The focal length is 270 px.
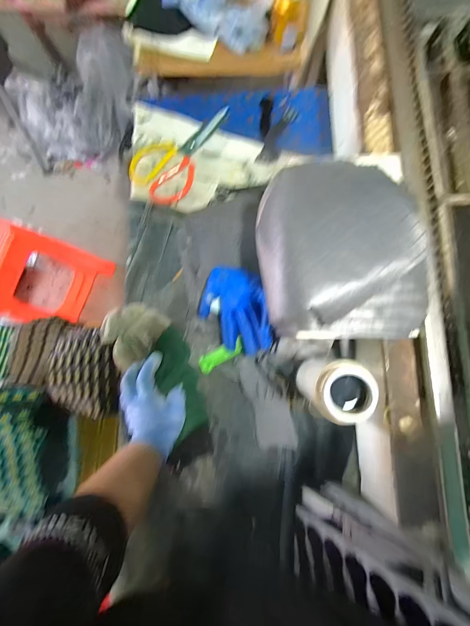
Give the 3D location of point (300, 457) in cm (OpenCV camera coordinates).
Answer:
(10.3, 22.9, 42.1)

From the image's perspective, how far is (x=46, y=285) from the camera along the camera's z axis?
1.268 m

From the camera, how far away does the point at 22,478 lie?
0.573 m

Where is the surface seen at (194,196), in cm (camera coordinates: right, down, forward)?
(-7.8, -22.3, 51.2)

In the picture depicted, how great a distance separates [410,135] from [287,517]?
0.589 m

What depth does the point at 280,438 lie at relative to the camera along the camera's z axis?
0.430 metres

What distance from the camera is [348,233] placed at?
1.036ft

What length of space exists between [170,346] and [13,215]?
137.3cm

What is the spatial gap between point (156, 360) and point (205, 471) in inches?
8.10

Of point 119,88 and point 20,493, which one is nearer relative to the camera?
point 20,493

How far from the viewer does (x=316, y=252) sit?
1.037ft

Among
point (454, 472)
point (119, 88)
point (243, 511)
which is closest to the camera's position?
point (454, 472)

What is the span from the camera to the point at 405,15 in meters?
0.432

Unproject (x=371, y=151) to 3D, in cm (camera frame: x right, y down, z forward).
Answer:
(19.6, -23.3, 38.3)

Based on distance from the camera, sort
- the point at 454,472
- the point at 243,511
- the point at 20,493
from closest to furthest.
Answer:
1. the point at 454,472
2. the point at 243,511
3. the point at 20,493

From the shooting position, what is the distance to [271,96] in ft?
1.782

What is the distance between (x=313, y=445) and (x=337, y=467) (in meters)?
0.053

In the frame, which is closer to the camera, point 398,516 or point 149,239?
point 398,516

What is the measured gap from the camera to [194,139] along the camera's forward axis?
1.707 ft

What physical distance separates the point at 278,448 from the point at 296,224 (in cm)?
34.5

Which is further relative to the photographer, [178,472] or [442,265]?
[178,472]

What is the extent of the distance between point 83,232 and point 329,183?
137.3 centimetres

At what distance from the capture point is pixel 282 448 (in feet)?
1.409
